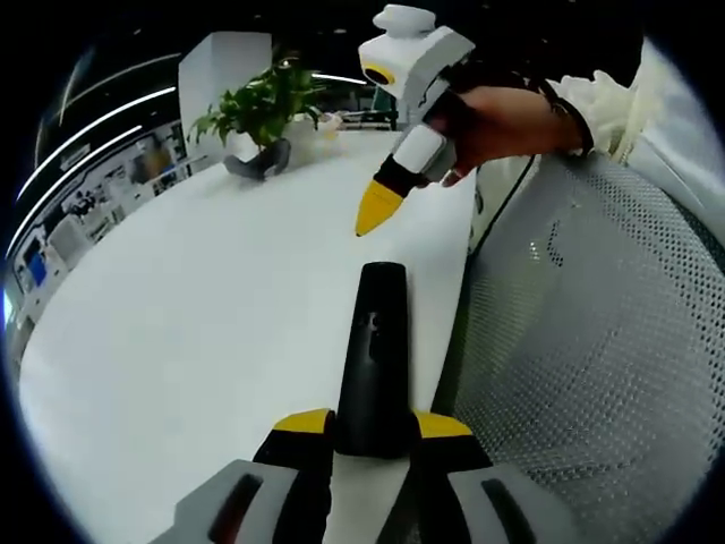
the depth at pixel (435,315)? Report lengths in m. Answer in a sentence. Along the camera's viewing axis, pixel (435,315) is 0.175m out.
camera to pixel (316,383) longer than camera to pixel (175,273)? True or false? false
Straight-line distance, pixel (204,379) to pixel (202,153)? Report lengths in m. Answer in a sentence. The Euclidean distance from pixel (204,379) to pixel (202,153) measures 3.177m.
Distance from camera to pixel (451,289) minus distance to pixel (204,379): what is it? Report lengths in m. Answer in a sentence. From the camera, pixel (451,289) is more distant than pixel (204,379) by 0.060m.
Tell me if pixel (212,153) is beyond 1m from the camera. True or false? true
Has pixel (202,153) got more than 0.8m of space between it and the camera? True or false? true
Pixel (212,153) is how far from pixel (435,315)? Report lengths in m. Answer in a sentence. Taking depth into account, pixel (435,315) and pixel (212,153) are 3.086m apart.
